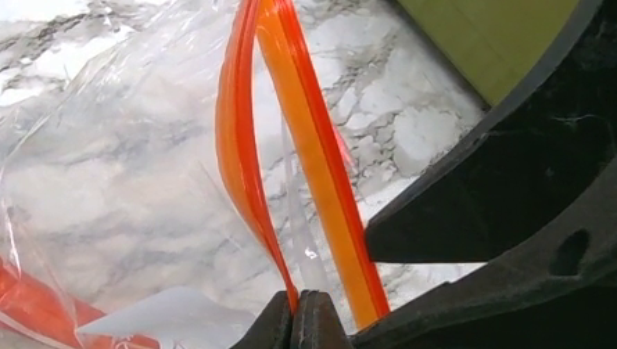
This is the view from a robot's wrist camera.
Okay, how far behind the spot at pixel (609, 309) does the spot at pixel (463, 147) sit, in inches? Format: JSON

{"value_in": 2.2}

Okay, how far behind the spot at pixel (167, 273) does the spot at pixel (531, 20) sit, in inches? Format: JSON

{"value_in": 2.7}

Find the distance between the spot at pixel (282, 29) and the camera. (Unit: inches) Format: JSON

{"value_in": 6.7}

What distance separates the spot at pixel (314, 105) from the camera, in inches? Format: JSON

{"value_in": 6.8}

